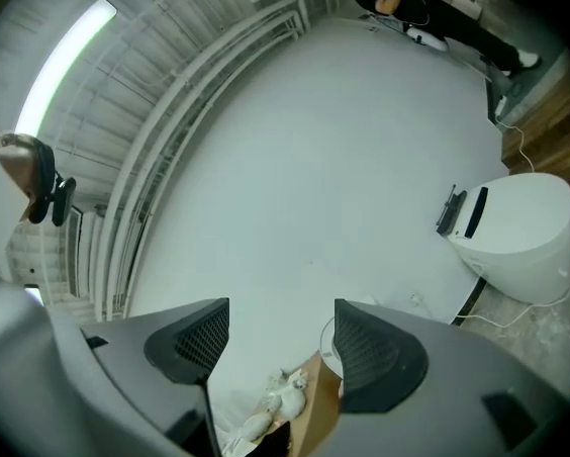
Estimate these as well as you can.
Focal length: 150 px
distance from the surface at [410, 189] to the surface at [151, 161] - 187 cm
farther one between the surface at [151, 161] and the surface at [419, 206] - The surface at [151, 161]
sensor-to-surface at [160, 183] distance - 121 cm
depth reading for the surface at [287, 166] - 94 cm
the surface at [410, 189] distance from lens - 71 cm
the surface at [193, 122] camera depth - 109 cm
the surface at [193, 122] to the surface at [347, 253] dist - 163 cm
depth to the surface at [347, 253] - 79 cm
